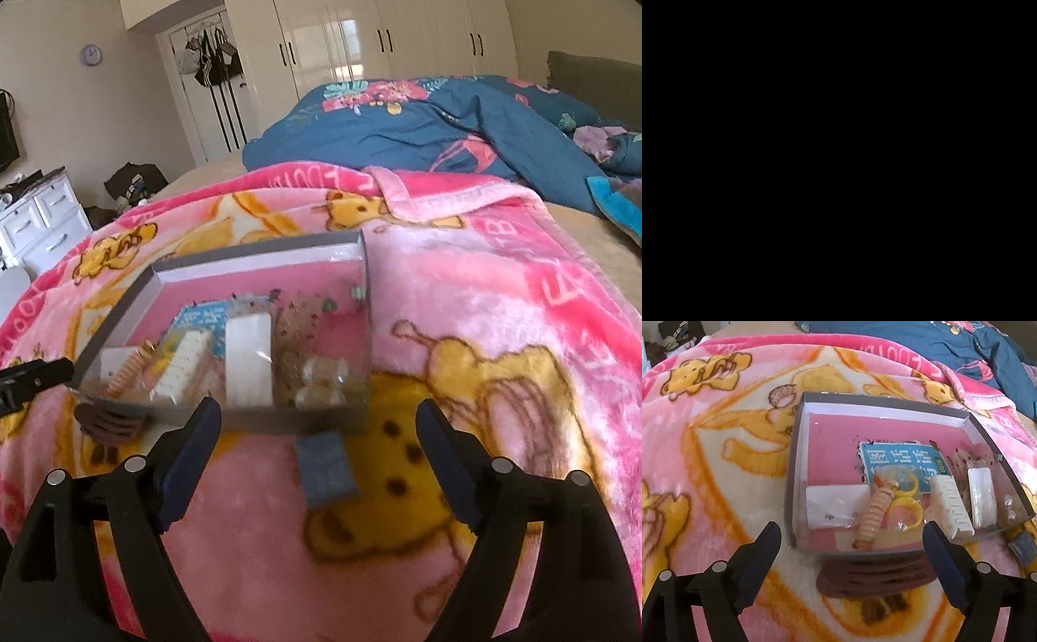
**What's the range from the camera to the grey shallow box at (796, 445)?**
about 22.7 cm

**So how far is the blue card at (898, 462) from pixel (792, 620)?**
about 21.4 cm

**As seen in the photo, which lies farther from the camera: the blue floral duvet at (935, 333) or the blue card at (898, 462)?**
the blue floral duvet

